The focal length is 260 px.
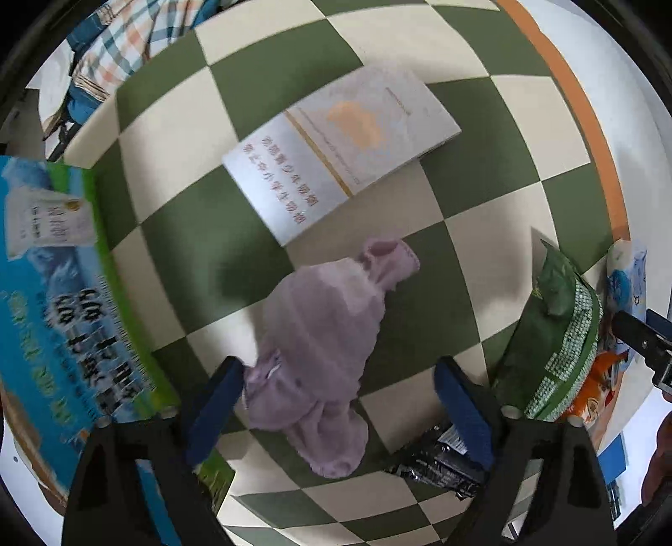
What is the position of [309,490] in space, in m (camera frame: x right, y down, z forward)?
(-0.023, 0.159, 0.153)

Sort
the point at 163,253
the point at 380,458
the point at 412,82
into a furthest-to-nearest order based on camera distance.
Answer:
the point at 380,458 > the point at 163,253 > the point at 412,82

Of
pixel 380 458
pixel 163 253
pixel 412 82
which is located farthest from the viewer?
pixel 380 458

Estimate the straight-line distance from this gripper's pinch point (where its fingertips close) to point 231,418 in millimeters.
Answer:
84

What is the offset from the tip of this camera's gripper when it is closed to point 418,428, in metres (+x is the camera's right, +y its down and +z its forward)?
(0.051, 0.055, 0.008)

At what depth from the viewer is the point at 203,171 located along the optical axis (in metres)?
0.110

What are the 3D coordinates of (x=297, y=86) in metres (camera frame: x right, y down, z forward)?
(-0.021, -0.102, 0.101)

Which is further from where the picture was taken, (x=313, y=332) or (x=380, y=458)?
(x=380, y=458)

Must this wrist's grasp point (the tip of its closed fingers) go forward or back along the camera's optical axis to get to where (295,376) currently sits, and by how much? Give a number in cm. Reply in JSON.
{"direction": "back", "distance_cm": 3.8}

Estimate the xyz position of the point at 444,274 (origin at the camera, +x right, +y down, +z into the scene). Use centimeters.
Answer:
(5.3, -0.6, 12.0)

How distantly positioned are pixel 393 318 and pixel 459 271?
41 millimetres

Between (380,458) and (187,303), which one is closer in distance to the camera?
(187,303)

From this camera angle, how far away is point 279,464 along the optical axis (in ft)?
0.479

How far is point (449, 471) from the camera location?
0.129 meters

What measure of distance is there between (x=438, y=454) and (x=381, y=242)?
13.4 cm

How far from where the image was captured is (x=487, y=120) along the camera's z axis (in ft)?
0.338

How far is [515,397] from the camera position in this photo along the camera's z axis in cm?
11.1

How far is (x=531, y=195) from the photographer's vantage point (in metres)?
0.111

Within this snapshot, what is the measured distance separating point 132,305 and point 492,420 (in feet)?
0.627

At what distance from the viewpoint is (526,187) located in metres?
0.110

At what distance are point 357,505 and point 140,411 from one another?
17.9cm

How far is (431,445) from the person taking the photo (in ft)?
0.421

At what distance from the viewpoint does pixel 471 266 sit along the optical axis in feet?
0.391

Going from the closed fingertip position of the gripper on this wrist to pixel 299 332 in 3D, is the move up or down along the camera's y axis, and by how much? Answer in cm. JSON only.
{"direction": "up", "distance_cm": 1.9}

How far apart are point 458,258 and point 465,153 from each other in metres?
0.055

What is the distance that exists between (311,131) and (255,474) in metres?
0.222

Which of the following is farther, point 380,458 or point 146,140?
point 380,458
